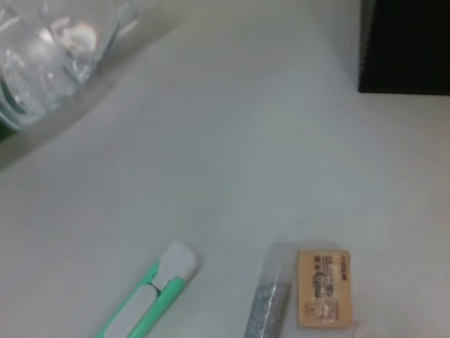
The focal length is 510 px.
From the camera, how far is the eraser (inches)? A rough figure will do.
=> 8 in
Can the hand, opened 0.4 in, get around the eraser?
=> no
